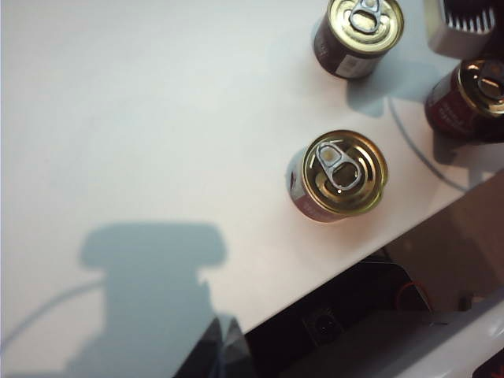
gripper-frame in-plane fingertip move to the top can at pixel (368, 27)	Right by 0.08 m, up by 0.06 m.
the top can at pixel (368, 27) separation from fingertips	0.22 m.
